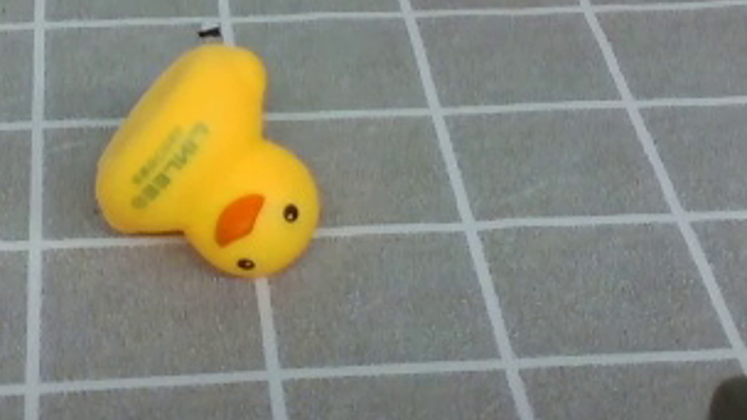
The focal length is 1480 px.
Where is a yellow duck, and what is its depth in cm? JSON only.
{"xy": [190, 165], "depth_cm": 30.3}
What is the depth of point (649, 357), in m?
0.311
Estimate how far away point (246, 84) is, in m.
0.315
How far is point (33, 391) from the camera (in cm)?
29.9
